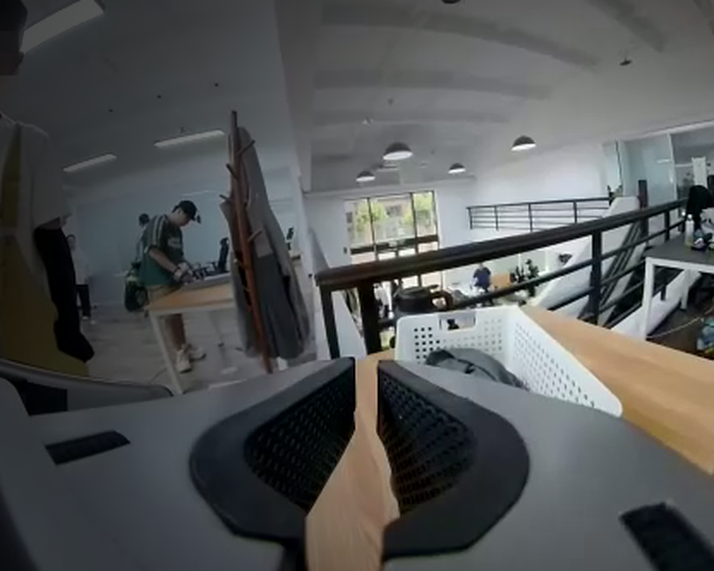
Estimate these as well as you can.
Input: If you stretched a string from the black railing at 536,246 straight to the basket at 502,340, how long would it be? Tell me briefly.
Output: About 0.8 meters, straight-line.
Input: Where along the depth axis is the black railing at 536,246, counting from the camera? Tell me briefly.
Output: Close to 1.0 meters.
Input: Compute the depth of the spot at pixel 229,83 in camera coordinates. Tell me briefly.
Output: The depth is 3.0 meters.
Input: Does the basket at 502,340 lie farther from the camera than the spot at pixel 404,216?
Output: nope
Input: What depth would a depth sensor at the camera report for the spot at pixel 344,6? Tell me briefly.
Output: Approximately 1.9 meters.
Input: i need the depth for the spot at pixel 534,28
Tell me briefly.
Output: About 2.1 meters.
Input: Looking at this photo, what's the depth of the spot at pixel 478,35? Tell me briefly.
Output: About 2.4 meters.
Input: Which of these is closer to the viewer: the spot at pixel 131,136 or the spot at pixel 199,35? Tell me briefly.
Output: That's the spot at pixel 199,35.
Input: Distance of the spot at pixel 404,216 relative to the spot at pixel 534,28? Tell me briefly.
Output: The distance is about 5.2 meters.
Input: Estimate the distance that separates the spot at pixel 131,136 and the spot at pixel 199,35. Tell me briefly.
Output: Approximately 2.9 meters.
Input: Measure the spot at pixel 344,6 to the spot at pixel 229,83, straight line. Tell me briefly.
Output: About 2.1 meters apart.
